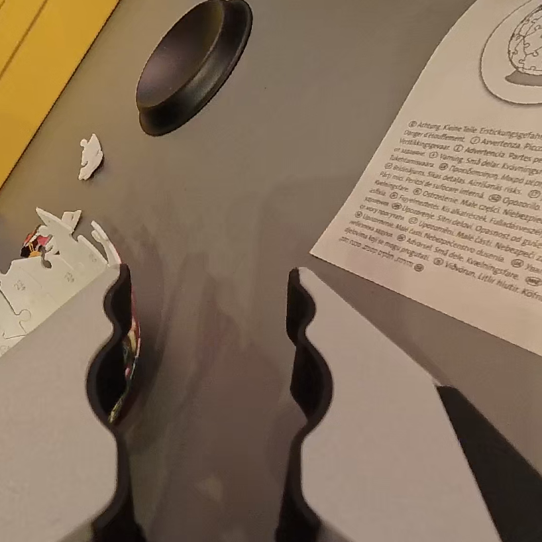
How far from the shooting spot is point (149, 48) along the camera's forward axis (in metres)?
0.392

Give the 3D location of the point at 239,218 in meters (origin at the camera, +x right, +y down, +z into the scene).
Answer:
(-0.015, -0.022, 0.232)

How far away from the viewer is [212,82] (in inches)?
11.62

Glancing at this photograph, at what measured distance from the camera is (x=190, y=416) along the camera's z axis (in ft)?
0.641

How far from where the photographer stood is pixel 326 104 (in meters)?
0.230

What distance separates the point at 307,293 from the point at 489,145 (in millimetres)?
85

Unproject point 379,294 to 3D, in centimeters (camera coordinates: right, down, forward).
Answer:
(3.2, 0.8, 17.0)

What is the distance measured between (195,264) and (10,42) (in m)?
0.335

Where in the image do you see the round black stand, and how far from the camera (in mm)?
(193,66), 298 mm

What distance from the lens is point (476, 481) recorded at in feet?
0.253

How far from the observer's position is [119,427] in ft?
0.716

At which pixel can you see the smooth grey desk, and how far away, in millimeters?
(328, 114), 226 millimeters

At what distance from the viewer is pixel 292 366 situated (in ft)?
0.580

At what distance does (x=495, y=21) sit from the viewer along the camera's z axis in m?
0.193
